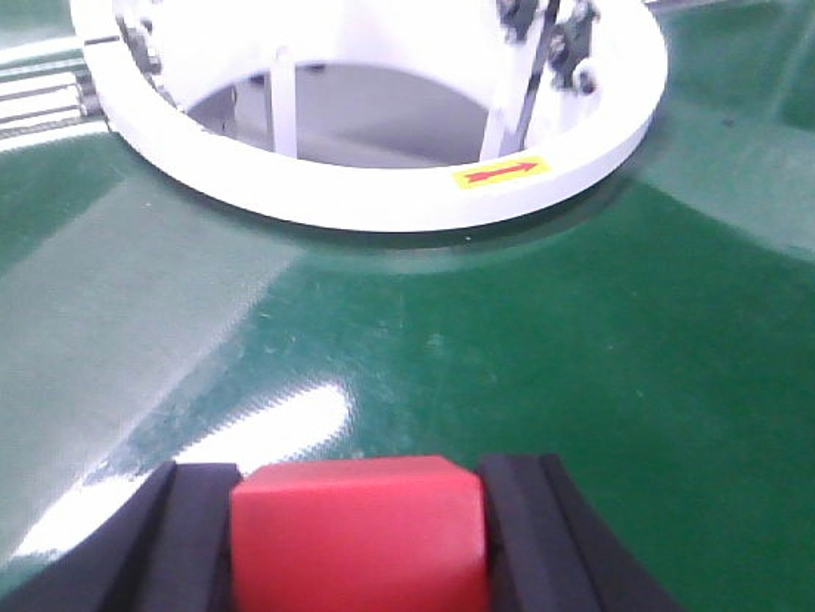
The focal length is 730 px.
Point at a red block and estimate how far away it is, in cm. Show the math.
Position in the image: (362, 587)
Edges: (233, 593), (484, 581)
Apparent size = sqrt((484 - 233)**2 + (593 - 581)**2) = 251 px
True size ~ 3.4 cm
Depth = focal length * true size / apparent size = 730 * 3.4 / 251 = 9.9 cm
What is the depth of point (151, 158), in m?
0.624
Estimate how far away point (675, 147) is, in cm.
68.8
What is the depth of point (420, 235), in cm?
59.4
